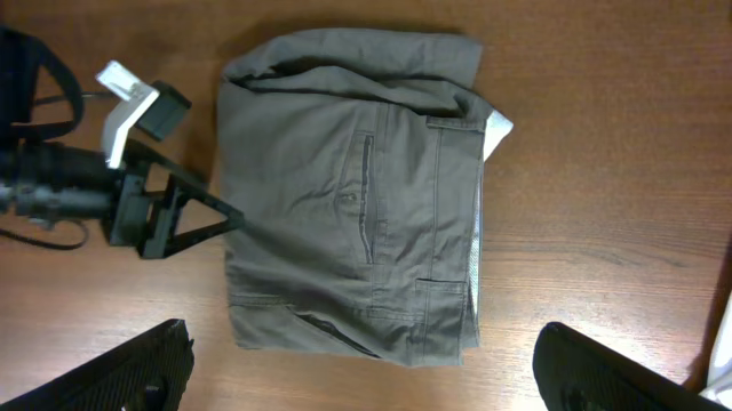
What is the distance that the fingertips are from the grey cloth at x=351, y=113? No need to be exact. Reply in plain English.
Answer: Measured at the fingertips, my distance to the grey cloth is 0.29 m.
